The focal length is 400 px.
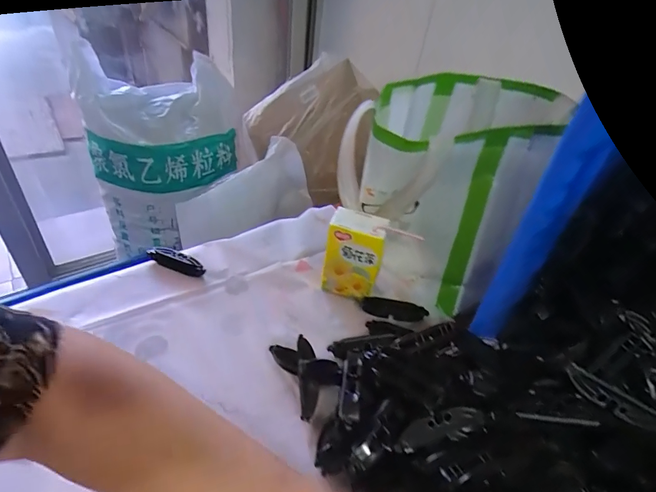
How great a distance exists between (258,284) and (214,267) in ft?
0.232

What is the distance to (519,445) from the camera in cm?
32.3

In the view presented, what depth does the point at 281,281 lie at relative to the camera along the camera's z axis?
0.515 meters

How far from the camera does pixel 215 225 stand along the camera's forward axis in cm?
97.9

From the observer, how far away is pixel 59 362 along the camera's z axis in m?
0.229

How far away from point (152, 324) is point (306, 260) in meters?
0.210

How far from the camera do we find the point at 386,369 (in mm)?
381

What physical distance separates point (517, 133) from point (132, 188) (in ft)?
2.649

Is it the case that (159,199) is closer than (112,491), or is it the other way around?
(112,491)

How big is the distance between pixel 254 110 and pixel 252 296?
0.674m

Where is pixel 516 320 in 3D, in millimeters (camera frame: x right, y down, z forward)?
(201, 80, 426)

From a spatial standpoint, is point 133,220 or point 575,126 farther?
point 133,220

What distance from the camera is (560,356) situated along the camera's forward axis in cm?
36.4

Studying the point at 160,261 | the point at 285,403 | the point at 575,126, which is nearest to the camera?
the point at 575,126

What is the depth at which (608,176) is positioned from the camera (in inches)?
14.04

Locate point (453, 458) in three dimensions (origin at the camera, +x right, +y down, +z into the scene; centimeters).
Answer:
(10.1, 17.2, 32.1)

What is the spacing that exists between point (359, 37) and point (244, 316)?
0.675 meters

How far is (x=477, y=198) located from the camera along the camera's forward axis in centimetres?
44.6

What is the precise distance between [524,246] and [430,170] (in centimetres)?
11.2

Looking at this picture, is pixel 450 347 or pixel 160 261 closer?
pixel 450 347

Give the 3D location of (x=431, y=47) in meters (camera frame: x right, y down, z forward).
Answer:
(0.237, -0.452, 0.909)

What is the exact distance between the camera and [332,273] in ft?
1.636

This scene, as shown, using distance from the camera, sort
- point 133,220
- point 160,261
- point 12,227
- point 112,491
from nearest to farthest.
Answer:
point 112,491
point 160,261
point 133,220
point 12,227
